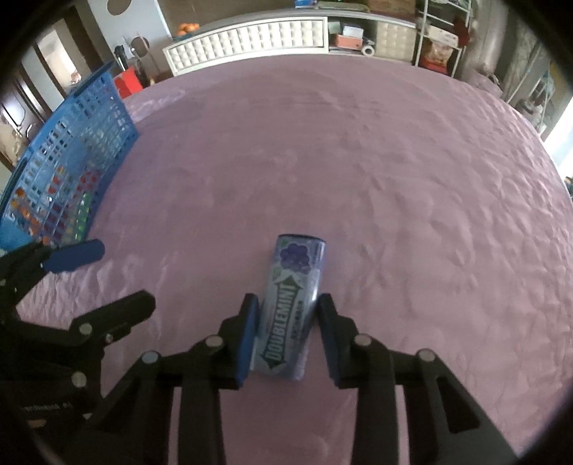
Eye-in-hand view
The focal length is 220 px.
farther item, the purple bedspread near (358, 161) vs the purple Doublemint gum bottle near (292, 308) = The purple bedspread.
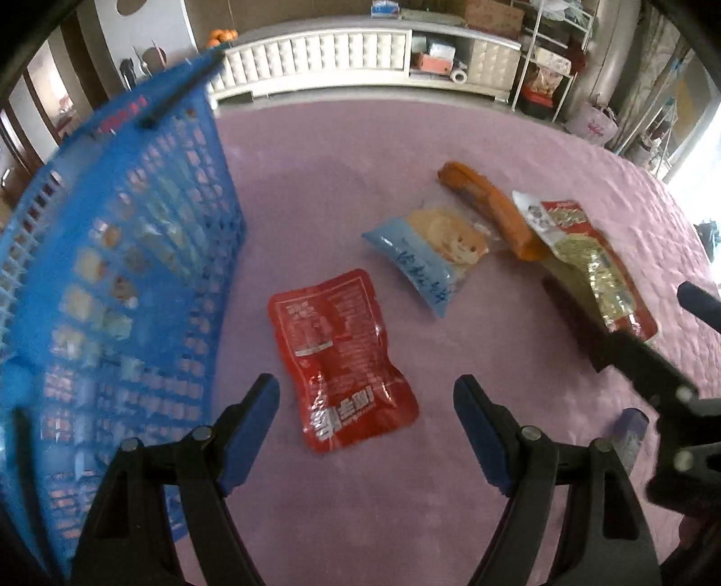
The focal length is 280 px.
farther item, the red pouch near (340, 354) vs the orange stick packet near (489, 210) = The orange stick packet.
